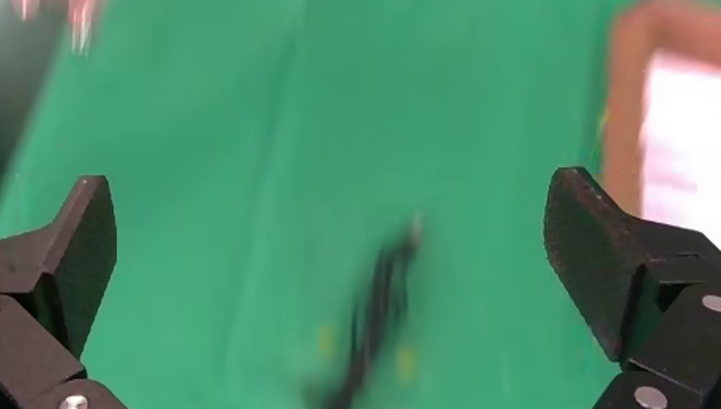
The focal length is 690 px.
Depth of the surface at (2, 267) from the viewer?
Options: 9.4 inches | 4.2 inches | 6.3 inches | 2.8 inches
4.2 inches
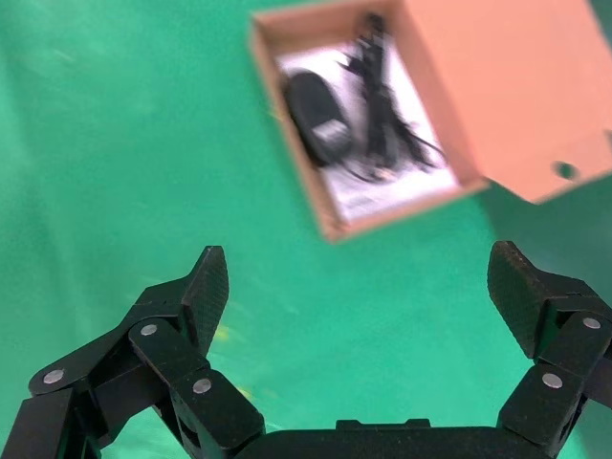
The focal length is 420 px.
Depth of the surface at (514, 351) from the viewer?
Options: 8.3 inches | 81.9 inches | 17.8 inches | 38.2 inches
17.8 inches
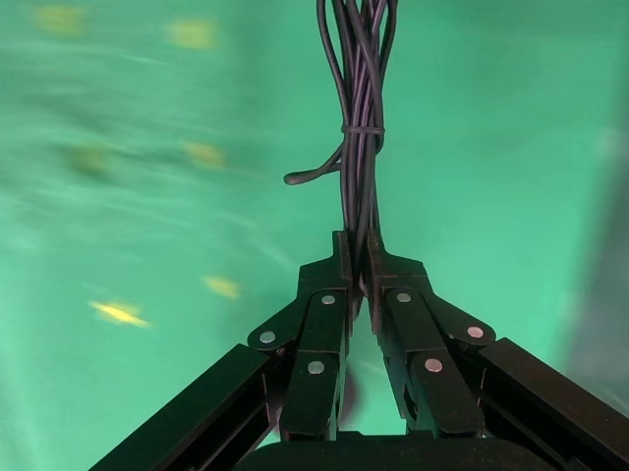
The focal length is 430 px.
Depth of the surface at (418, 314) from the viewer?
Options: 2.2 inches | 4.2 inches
4.2 inches
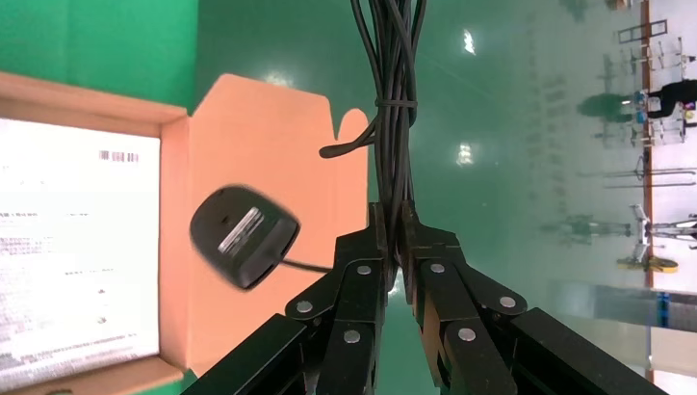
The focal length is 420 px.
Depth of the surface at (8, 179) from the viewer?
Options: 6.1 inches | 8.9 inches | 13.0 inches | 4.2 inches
13.0 inches
